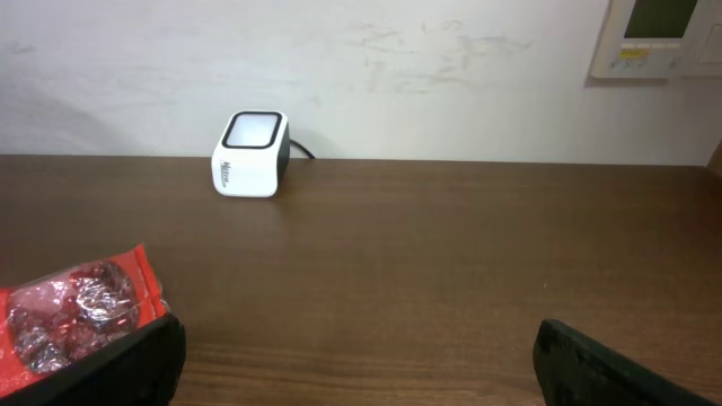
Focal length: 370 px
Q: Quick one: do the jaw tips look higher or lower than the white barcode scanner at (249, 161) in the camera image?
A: lower
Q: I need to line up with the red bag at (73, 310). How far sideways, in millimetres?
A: 208 millimetres left
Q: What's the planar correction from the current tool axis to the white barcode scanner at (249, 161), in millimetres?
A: 146 millimetres left, 82 millimetres down
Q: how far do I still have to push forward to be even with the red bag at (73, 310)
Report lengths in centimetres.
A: 13.4 centimetres
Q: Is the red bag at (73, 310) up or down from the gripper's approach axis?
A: down
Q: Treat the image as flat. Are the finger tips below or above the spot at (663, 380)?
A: above
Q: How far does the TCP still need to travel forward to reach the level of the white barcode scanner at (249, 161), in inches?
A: 15.4 inches
